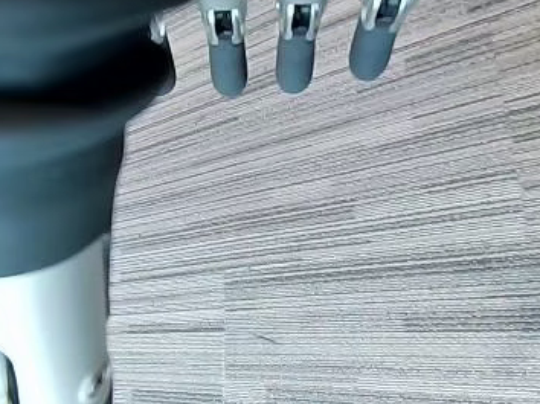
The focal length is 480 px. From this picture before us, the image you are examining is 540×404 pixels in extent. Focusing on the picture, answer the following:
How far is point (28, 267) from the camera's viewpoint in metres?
0.07

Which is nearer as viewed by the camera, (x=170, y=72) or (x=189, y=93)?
(x=170, y=72)

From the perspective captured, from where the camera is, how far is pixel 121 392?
2.785 ft

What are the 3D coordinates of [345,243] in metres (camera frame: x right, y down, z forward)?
(0.105, 0.058, 0.707)

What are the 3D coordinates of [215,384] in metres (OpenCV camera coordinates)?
(-0.086, 0.287, 0.761)

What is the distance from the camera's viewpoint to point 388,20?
0.15m

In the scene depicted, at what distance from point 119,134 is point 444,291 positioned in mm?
624

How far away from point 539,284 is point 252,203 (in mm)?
395

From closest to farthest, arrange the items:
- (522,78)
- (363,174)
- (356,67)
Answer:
(356,67) < (522,78) < (363,174)

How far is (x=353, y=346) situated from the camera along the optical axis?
67.5 cm

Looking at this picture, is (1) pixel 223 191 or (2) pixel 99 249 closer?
(2) pixel 99 249

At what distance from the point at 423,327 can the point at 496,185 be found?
0.20 m

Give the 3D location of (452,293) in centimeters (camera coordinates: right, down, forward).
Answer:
(21.9, 11.1, 63.0)

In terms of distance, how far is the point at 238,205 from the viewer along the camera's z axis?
0.81 metres

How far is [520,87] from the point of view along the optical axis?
634mm

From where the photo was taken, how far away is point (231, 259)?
2.605 feet

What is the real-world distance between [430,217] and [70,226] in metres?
0.63

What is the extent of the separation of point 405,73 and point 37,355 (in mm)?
702

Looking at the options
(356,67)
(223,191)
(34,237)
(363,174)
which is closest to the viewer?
(34,237)

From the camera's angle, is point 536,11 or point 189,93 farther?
point 189,93

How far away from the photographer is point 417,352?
2.088ft

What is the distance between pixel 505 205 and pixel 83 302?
0.62 meters

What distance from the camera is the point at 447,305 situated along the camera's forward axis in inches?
24.83
